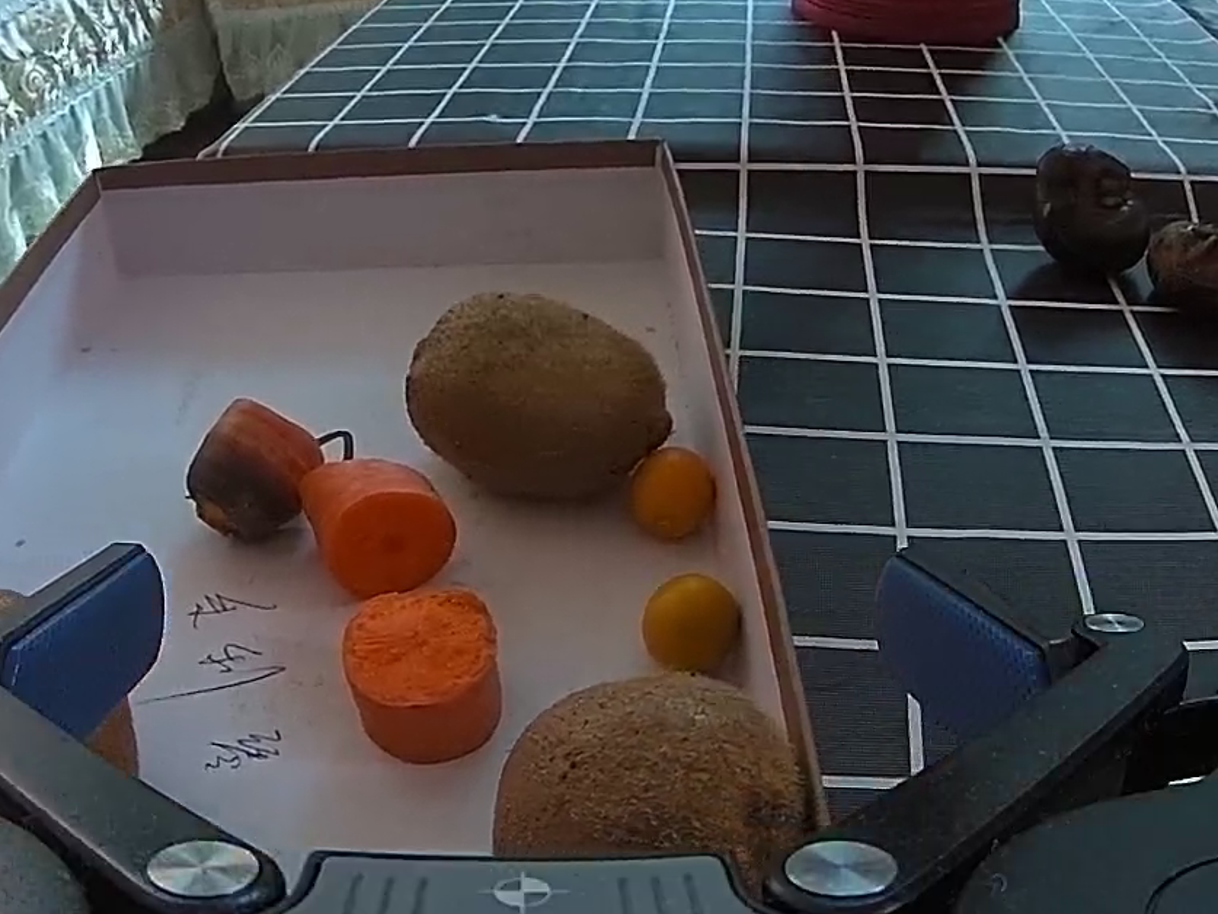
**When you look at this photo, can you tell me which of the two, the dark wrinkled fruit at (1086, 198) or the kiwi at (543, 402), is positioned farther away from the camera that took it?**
dark wrinkled fruit

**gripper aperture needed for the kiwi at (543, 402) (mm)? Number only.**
62

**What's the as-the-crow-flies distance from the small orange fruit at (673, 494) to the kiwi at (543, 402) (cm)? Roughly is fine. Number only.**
4

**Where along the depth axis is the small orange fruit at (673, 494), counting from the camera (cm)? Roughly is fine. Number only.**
26

